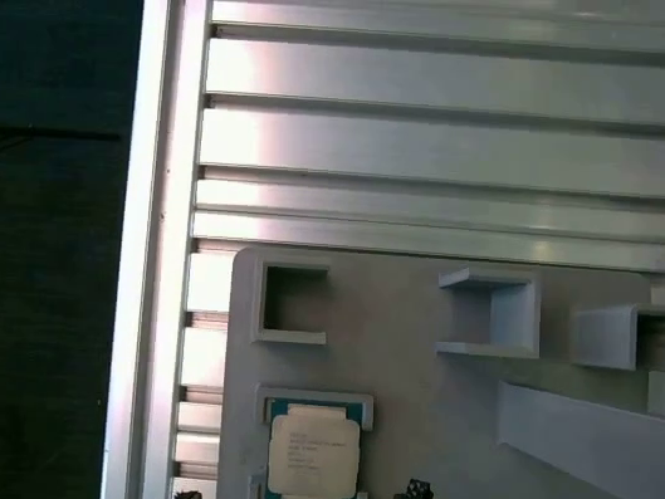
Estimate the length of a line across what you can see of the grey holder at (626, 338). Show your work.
Actual size ≈ 2.8 cm
Edges: (621, 306), (621, 368)
Size in pixels = 368 - 306 = 62 px
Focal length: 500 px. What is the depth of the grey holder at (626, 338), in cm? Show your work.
Depth = focal length · actual size / size in pixels = 500 · 2.8 / 62 = 22.6 cm
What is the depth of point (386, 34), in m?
0.270
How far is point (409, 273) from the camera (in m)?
0.258
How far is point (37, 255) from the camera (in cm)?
113.3
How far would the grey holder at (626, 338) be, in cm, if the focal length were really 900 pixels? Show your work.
Depth = focal length · actual size / size in pixels = 900 · 2.8 / 62 = 40.6 cm
